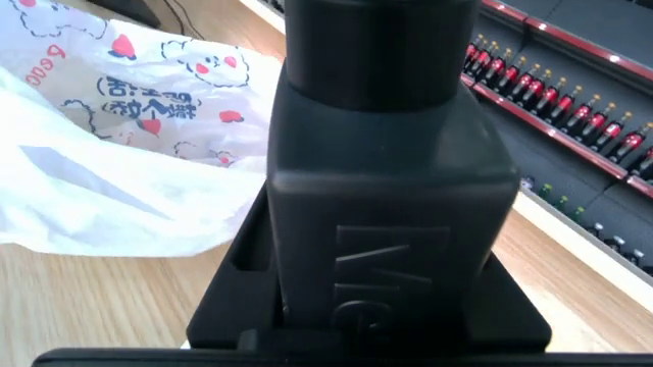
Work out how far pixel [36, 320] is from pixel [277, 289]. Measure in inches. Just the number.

6.4

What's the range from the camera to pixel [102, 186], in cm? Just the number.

16.2

